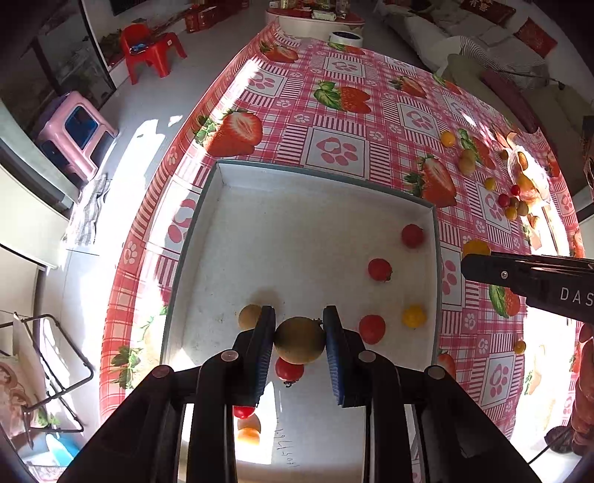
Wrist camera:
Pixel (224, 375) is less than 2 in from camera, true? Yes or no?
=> No.
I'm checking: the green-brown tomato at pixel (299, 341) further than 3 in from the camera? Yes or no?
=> Yes.
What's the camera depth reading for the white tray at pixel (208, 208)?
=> Approx. 7.3 in.
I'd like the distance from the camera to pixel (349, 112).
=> Approx. 10.4 in.
